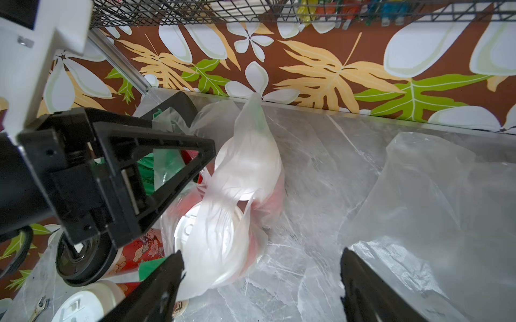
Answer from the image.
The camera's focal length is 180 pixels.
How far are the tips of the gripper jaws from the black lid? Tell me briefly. Distance from the fingertips to the black lid: 270 millimetres.
